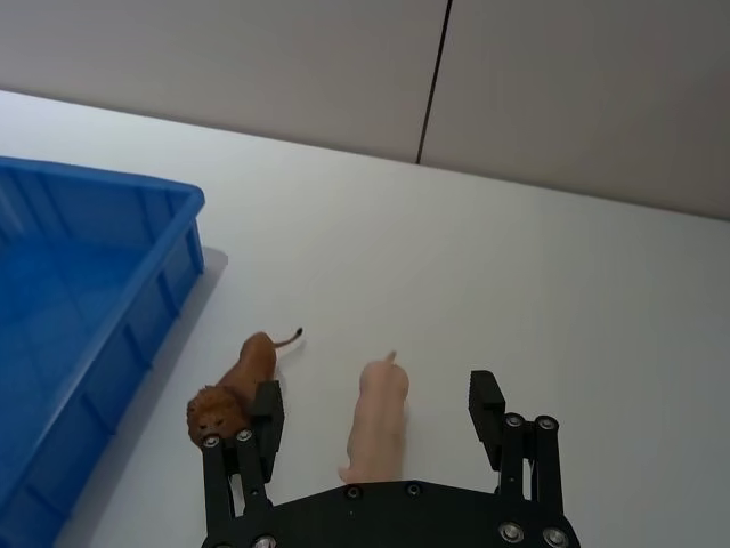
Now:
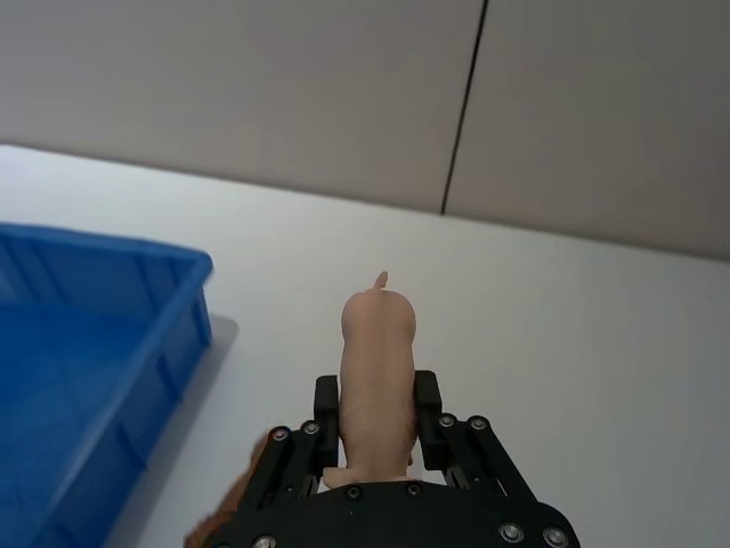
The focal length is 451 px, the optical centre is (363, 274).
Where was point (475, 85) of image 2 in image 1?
[448, 38]
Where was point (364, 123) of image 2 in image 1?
[345, 74]
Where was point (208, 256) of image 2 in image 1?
[201, 191]
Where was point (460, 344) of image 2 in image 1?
[426, 275]
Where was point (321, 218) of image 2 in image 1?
[304, 165]
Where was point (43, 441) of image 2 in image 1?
[60, 346]
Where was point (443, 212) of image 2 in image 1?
[418, 162]
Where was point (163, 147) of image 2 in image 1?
[154, 95]
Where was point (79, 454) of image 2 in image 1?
[98, 341]
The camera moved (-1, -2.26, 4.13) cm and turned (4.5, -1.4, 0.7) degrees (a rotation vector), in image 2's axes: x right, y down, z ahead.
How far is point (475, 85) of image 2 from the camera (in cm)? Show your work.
Match in image 1: (448, 38)
Lens distortion: small
Corrected for the turn = (448, 38) rotated by (-4.5, 1.4, -0.7) degrees = (454, 79)
Shift in x = 454 - 475 = -21 px
Pixels from centre = 454 - 363 = 91 px
Depth = (focal length · move right - pixels from centre · move ahead) / shift = (451 · (-1) - 91 · 4.13) / (-21) = (-451 - 375.83) / (-21) = -826.83 / (-21) = 39.4 cm
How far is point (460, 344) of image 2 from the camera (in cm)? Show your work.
Match in image 1: (426, 275)
Lens distortion: small
Corrected for the turn = (426, 275) rotated by (-4.5, 1.4, -0.7) degrees = (438, 310)
Shift in y = 310 - 344 = -34 px
Pixels from centre = 310 - 274 = 36 px
Depth = (focal length · move down - pixels from centre · move ahead) / shift = (451 · (-2.26) - 36 · 4.13) / (-34) = (-1019.26 - 148.68) / (-34) = -1167.94 / (-34) = 34.4 cm
